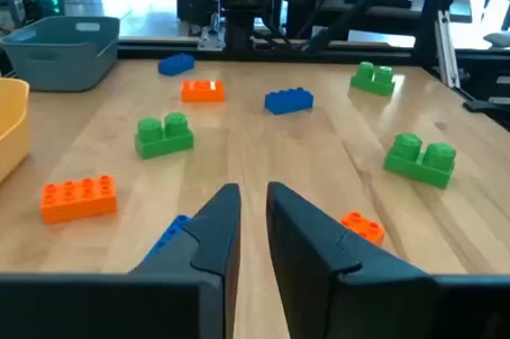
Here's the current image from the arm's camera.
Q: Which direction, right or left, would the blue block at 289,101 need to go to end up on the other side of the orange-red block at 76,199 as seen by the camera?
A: left
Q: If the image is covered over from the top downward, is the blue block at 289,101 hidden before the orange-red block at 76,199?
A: yes
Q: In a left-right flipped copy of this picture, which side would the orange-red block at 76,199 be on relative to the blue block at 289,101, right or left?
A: right
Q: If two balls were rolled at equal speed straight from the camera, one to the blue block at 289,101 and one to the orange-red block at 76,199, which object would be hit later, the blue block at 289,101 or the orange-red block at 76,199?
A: the blue block
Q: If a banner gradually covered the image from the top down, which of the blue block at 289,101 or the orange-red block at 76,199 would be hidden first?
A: the blue block
